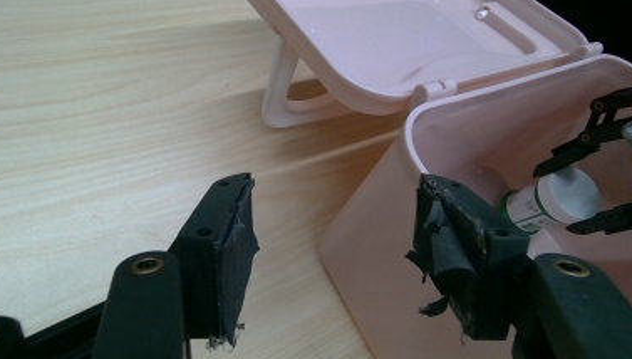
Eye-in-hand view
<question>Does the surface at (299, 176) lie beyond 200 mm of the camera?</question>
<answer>Yes</answer>
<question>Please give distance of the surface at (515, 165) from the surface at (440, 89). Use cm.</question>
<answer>20.1</answer>
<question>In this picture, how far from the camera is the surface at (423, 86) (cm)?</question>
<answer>16.0</answer>
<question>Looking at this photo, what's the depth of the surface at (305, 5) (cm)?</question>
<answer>24.0</answer>
